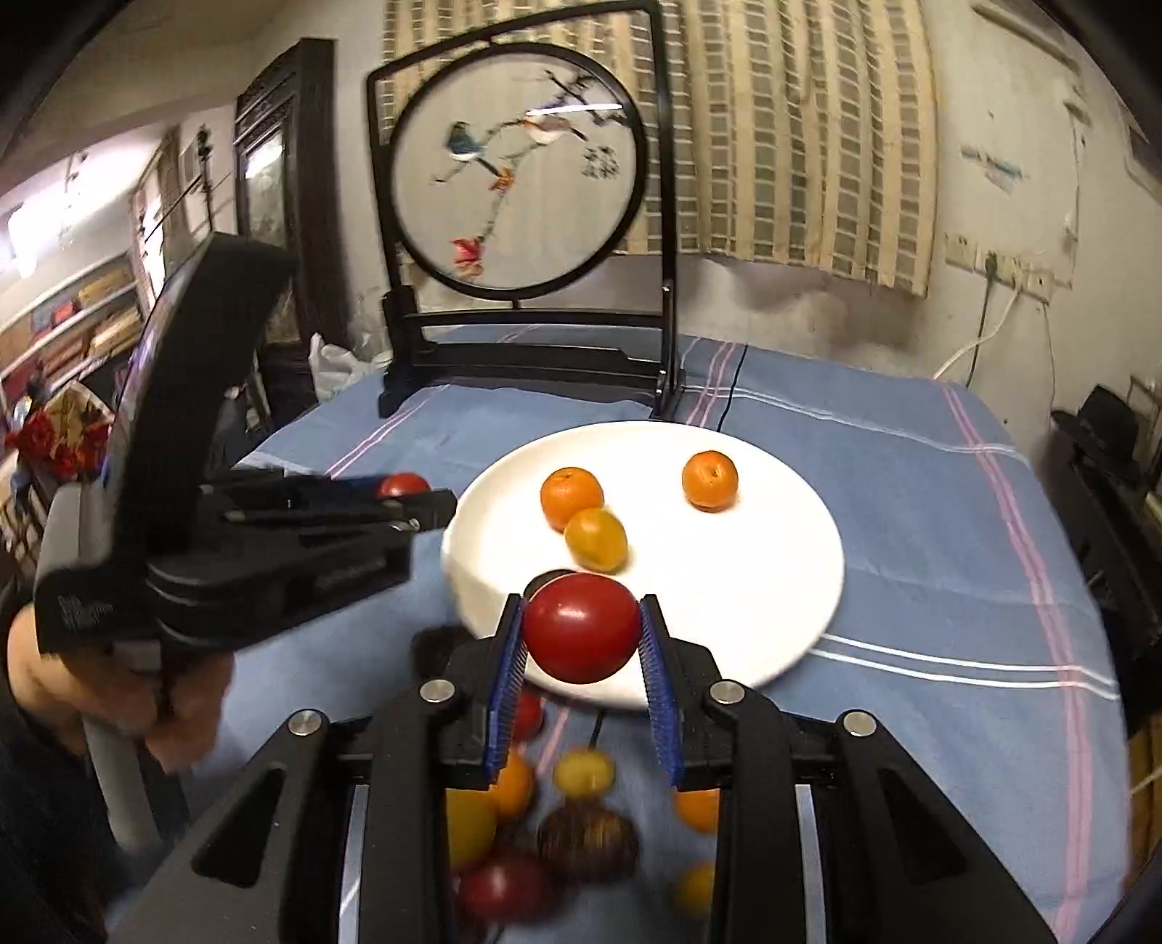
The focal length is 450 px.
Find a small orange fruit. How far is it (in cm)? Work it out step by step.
Position in the image: (571, 489)
Edges: (543, 511), (595, 478)
Size in the image = √((595 - 543)² + (511 - 478)²) = 62 px
True size ≈ 4.2 cm
Depth = focal length · true size / size in the image = 450 · 4.2 / 62 = 30.5 cm
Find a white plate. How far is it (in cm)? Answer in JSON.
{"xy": [748, 582], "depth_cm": 27.1}
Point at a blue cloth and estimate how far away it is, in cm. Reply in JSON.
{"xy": [942, 627], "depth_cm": 21.9}
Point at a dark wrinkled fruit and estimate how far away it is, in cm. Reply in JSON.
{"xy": [582, 840], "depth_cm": 14.4}
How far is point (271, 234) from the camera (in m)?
1.142
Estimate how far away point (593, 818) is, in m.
0.152
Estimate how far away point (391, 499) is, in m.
0.163
